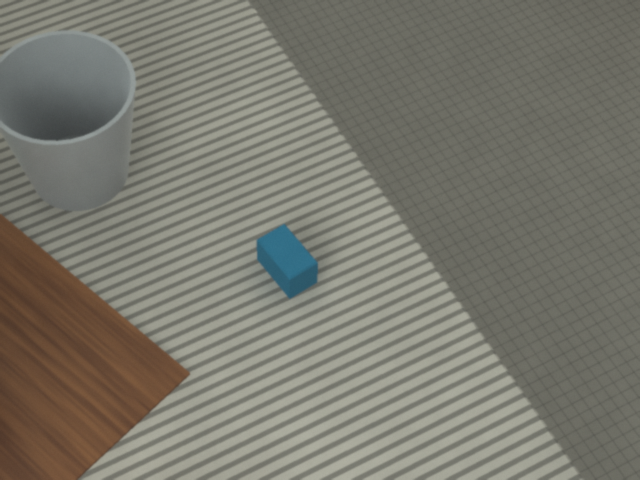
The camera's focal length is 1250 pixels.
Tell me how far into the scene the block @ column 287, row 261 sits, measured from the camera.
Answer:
767 mm
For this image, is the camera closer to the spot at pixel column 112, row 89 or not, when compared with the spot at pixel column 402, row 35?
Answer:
yep
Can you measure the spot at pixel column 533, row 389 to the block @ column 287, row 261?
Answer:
1034 mm
